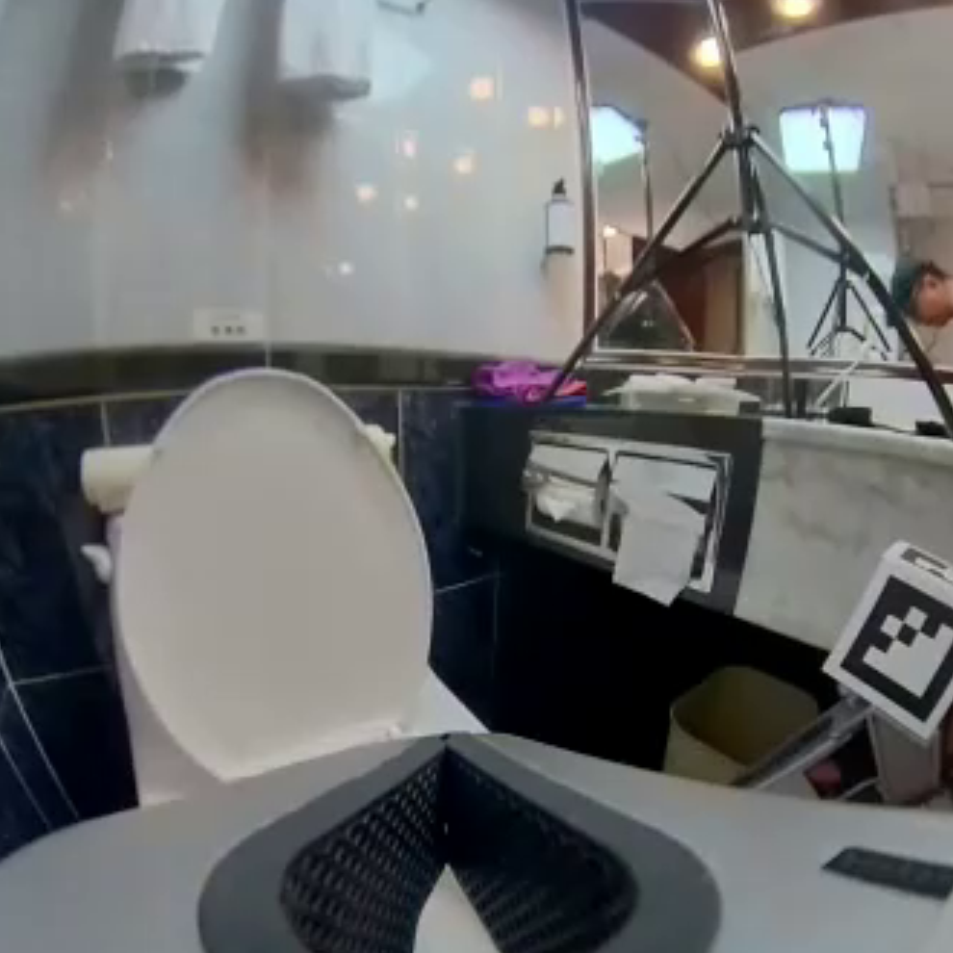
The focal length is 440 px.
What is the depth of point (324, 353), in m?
0.654
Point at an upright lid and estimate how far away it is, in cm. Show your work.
Position in the image: (258, 550)
Edges: (109, 607), (422, 534)
Span in the image = √((422 - 109)² + (607 - 534)²) = 321 px
True span ≈ 35.5 cm
Distance from the camera = focal length · true span / span in the image = 440 · 35.5 / 321 = 48.7 cm
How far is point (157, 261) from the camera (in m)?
0.494
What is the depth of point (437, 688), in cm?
62.2
